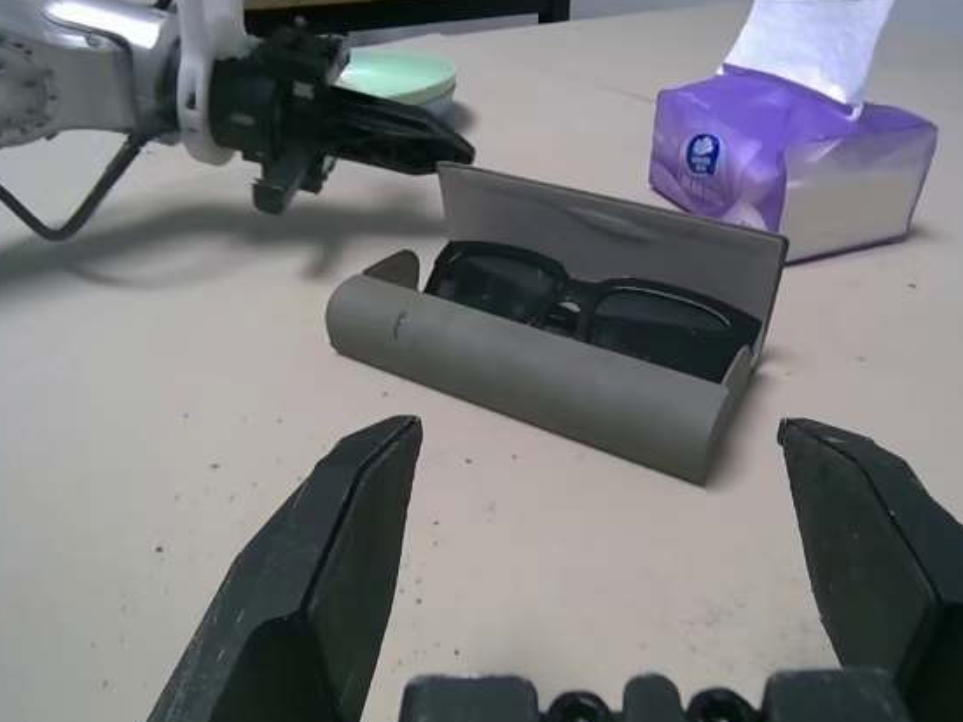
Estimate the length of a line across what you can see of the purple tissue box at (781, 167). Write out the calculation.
Real span ~ 14.5 cm
Edges: (654, 135), (915, 202)
Apparent span = sqrt((915 - 654)**2 + (202 - 135)**2) = 269 px
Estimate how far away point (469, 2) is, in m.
1.297
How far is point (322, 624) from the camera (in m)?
0.080
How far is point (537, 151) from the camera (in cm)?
48.1
